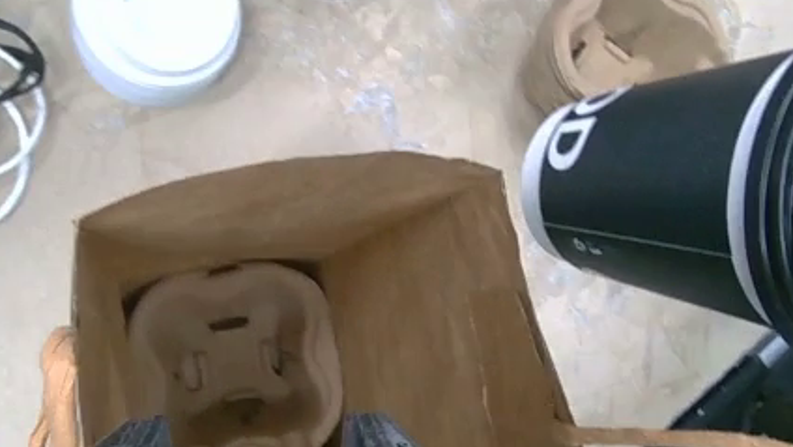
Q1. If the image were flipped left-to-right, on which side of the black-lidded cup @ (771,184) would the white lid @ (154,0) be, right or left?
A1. right

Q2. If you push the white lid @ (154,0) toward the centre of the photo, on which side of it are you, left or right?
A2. left

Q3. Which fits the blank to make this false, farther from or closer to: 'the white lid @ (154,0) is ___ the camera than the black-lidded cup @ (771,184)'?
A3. closer to

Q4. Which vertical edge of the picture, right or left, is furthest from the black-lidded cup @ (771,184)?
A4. left

